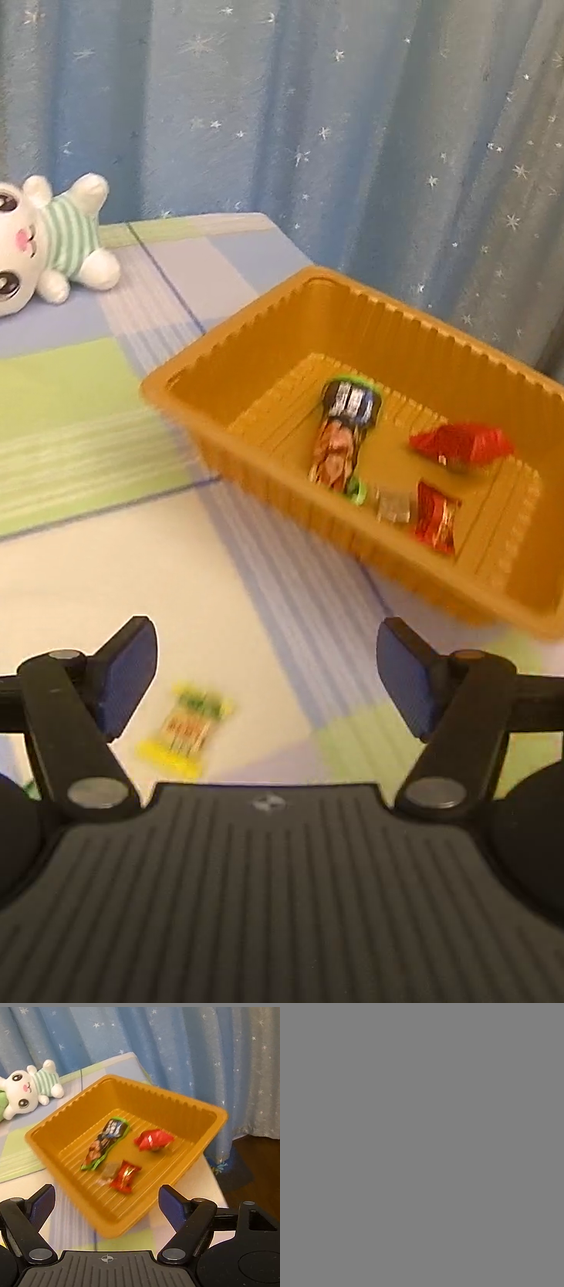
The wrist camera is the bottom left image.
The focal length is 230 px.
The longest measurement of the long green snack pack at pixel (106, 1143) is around 110 mm.
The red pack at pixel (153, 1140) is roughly 31 mm across.
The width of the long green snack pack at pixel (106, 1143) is 32 mm.
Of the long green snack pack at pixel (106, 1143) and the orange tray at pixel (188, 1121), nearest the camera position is the orange tray.
